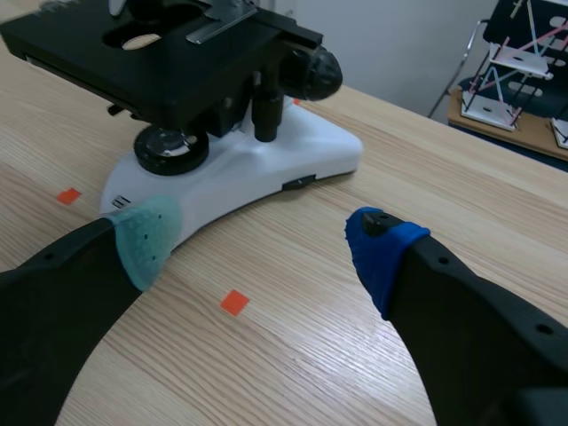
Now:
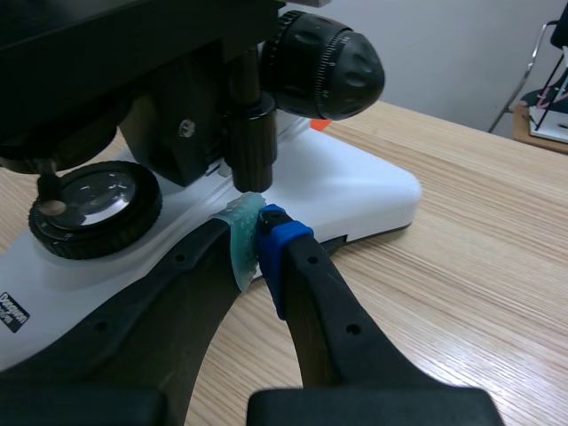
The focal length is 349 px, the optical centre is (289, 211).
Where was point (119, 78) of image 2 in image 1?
[231, 84]
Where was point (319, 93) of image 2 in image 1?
[305, 86]
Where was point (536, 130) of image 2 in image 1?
[465, 112]
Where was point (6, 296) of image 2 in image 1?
[118, 196]
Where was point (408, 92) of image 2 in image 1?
[366, 70]
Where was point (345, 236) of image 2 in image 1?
[314, 175]
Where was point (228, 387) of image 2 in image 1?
[246, 257]
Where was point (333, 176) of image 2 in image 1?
[307, 136]
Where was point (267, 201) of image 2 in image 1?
[268, 150]
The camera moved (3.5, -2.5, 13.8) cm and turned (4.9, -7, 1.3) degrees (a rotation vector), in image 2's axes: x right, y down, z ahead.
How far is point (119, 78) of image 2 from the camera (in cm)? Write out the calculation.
Match in image 1: (231, 84)
Lens distortion: small
Corrected for the turn = (231, 84) rotated by (-4.9, 7, -1.3) degrees = (273, 119)
Disparity in x = 273 - 119 = 154 px
Pixels from centre = 273 - 289 = -16 px
Depth = (focal length * move right - pixels from centre * move ahead) / disparity = (349 * 3.5 - (-16) * 13.8) / 154 = (1221.5 - (-220.8)) / 154 = 1442.3 / 154 = 9.4 cm
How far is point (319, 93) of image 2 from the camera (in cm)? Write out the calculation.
Match in image 1: (305, 86)
Lens distortion: small
Corrected for the turn = (305, 86) rotated by (-4.9, 7, -1.3) degrees = (345, 117)
Disparity in x = 345 - 319 = 26 px
Pixels from centre = 345 - 289 = 56 px
Depth = (focal length * move right - pixels from centre * move ahead) / disparity = (349 * 3.5 - 56 * 13.8) / 26 = (1221.5 - 772.8) / 26 = 448.7 / 26 = 17.3 cm
